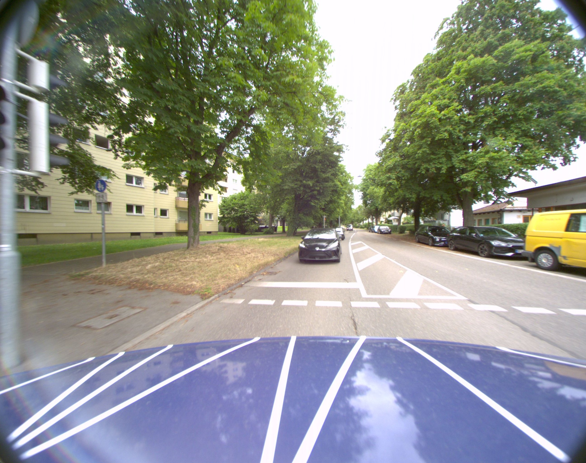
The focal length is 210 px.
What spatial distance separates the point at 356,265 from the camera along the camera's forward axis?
8761mm

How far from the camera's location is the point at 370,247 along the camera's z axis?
15.0 m

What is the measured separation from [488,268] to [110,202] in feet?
81.0

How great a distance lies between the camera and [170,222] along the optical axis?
23252 millimetres

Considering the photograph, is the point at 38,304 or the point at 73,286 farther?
the point at 73,286

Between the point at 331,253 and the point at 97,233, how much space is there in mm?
18851

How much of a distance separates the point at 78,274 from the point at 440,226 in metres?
39.4

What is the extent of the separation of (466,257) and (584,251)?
14.5 ft

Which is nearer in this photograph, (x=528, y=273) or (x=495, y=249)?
(x=528, y=273)

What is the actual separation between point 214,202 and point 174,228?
6.87 m

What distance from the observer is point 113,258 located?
9795 mm

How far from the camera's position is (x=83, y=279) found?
603 centimetres

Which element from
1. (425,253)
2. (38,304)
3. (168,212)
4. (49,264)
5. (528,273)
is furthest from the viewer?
(168,212)

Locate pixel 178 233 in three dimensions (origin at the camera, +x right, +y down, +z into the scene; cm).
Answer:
(-1352, -5, 2404)

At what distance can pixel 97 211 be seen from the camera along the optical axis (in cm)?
1636

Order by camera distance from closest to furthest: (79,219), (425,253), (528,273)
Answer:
(528,273), (425,253), (79,219)

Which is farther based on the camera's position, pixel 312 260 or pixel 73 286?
pixel 312 260

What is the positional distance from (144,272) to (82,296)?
1.76m

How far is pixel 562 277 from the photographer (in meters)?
6.19

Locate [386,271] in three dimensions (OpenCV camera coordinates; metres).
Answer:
(3.27, 1.34, 7.32)

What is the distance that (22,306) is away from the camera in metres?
4.29

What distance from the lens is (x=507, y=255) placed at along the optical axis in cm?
874

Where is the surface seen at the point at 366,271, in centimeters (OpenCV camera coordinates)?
(263, 136, 752)
